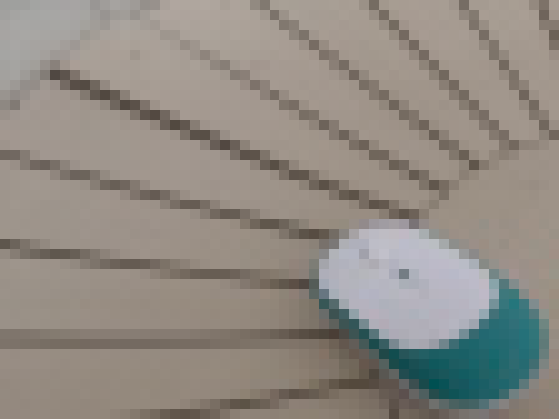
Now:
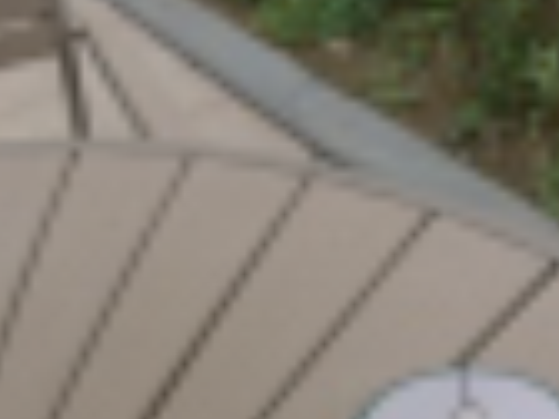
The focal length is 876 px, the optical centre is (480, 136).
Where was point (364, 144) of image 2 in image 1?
out of view
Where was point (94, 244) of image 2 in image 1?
out of view
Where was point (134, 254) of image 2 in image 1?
out of view
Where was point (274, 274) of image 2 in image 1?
out of view
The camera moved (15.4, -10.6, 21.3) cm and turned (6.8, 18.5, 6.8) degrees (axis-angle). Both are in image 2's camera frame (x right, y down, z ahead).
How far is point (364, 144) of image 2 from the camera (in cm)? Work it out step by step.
Same point in image 1: out of view, so can't triangulate
Depth by eye ≈ 172.3 cm
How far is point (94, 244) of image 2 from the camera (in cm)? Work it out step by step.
Same point in image 1: out of view, so can't triangulate
Depth by eye ≈ 39.5 cm
